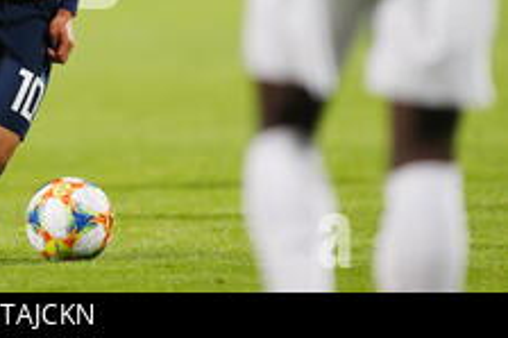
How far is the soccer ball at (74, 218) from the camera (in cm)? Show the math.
Endpoints: (25, 218), (114, 218)
Physical size: about 31.7 cm
Apparent size = 114 - 25 = 89 px
Focal length: about 3870 px
Depth = focal length * physical size / apparent size = 3870 * 31.7 / 89 = 1378.4 cm
